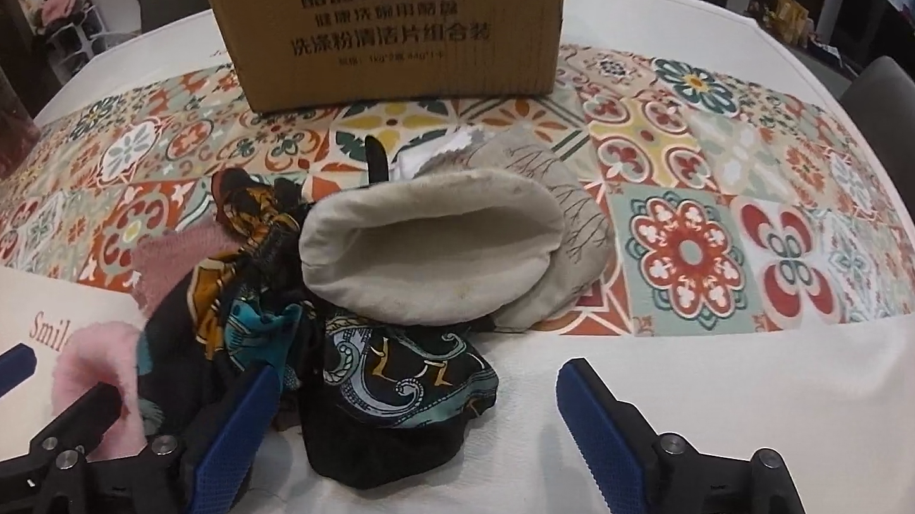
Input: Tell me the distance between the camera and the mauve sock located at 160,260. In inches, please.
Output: 6.7 in.
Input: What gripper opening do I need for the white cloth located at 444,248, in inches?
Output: 2.0 in.
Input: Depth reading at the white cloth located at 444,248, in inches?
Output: 5.6 in.
